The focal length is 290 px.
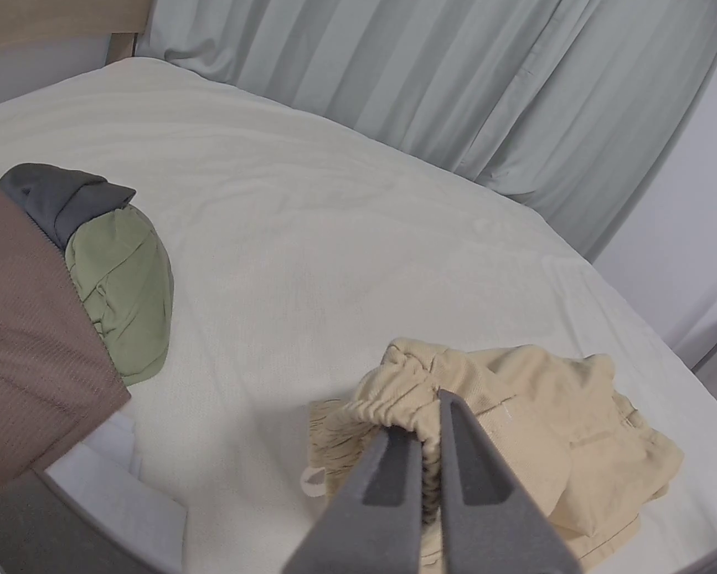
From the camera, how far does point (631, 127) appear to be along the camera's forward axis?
987 mm

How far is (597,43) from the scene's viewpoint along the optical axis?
0.711 metres

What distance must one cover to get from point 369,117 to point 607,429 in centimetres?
115.8

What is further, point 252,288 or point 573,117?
point 573,117

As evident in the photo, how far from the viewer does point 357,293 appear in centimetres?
33.5

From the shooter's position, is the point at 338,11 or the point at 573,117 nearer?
the point at 338,11

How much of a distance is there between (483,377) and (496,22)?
51.42 inches

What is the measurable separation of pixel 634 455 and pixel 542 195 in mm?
1485

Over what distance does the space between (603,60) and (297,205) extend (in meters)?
1.565

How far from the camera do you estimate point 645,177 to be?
4.028 ft

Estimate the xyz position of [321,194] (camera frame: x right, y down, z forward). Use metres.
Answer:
(-0.067, -0.155, 0.481)

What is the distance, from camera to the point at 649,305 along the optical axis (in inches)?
50.62

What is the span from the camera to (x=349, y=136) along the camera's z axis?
35.52 inches

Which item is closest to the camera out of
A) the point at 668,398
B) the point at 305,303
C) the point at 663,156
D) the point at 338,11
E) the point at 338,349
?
the point at 338,349

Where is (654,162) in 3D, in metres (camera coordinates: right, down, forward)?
(1.955, -0.791, 1.147)

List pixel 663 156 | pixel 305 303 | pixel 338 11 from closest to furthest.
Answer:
pixel 305 303 → pixel 338 11 → pixel 663 156

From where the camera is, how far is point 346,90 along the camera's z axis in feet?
3.082

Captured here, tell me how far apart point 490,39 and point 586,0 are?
19.54 inches

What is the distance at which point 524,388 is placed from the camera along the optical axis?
242 millimetres

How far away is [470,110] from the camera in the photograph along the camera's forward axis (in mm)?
1020

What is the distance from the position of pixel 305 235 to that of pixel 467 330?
244 mm

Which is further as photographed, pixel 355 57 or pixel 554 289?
pixel 355 57

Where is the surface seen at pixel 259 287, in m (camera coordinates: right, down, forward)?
(-0.098, 0.002, 0.288)
